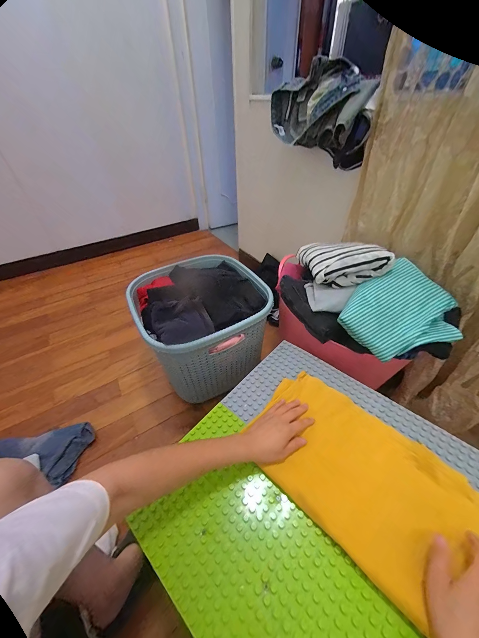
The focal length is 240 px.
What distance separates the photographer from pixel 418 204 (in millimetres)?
629

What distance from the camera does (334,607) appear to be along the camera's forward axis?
330 mm

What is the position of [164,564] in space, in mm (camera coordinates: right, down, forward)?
(-113, 369, 368)

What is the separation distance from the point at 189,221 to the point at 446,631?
201.3cm

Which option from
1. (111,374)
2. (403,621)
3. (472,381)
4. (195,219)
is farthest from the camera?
(195,219)

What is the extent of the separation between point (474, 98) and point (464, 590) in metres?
0.794

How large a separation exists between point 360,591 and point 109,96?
1371 millimetres

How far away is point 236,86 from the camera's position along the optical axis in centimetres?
102.0

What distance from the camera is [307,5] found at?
167.7 centimetres

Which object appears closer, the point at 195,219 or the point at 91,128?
the point at 91,128

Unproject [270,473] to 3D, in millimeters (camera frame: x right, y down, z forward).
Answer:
(57, 284, 449)

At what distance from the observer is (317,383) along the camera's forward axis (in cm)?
57.7

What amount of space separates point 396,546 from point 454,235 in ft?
2.018

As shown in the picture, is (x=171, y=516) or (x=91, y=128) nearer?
(x=171, y=516)

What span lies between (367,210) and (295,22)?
1637 mm

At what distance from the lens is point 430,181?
57.9 centimetres

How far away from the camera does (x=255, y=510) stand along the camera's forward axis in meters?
0.412

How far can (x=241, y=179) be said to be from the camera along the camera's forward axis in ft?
4.024

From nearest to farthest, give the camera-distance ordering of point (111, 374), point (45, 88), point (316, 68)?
point (45, 88)
point (316, 68)
point (111, 374)

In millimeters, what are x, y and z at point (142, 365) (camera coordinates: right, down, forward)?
(-401, 192, 1016)

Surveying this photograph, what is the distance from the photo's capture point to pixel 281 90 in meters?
0.788

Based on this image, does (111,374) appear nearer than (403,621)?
No

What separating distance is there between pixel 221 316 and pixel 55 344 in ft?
2.963
